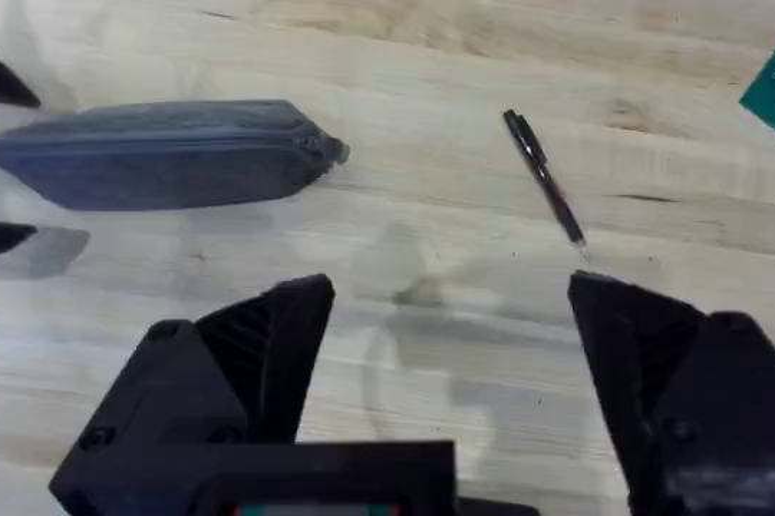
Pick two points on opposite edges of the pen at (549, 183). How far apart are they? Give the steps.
Physical size ≈ 14.5 cm
Endpoints: (509, 111), (590, 258)
Apparent size = √((590 − 509)² + (258 − 111)²) = 168 px
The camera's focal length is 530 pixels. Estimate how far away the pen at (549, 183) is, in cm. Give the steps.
Distance from the camera = focal length × physical size ÷ apparent size = 530 × 14.5 ÷ 168 = 45.7 cm
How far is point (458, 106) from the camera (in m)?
0.458
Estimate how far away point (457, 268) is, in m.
0.452
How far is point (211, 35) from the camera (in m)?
0.454
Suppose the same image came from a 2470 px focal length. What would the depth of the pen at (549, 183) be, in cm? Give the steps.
Distance from the camera = focal length × physical size ÷ apparent size = 2470 × 14.5 ÷ 168 = 213.2 cm
